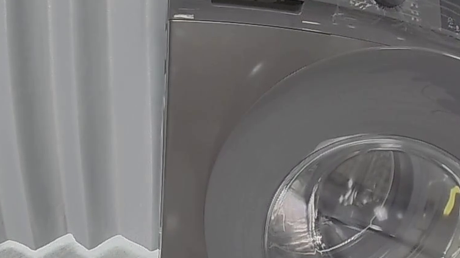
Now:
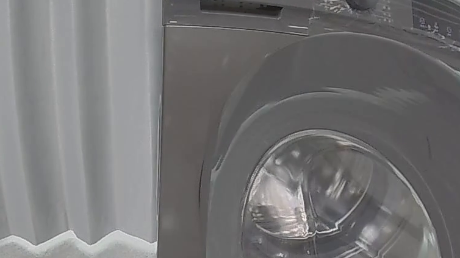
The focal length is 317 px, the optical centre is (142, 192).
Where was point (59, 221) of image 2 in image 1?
[58, 226]
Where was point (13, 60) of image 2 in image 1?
[7, 59]
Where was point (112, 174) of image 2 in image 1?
[112, 180]
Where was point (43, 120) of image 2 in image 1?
[39, 122]
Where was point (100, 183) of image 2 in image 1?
[99, 189]
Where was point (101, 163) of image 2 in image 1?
[101, 168]
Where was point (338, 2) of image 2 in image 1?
out of view
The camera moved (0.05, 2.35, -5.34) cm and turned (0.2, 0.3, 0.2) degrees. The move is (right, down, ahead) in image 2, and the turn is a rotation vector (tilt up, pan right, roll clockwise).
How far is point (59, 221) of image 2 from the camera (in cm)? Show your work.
In image 1: (58, 226)
Lens distortion: small
Corrected for the turn = (58, 226) rotated by (-0.2, -0.3, -0.2) degrees = (56, 227)
Shift in y = 227 - 221 = 6 px, too small to triangulate
Depth ≈ 120.3 cm
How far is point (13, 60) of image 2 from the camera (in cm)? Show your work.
In image 1: (7, 59)
Lens distortion: too large to triangulate
Depth ≈ 92.3 cm
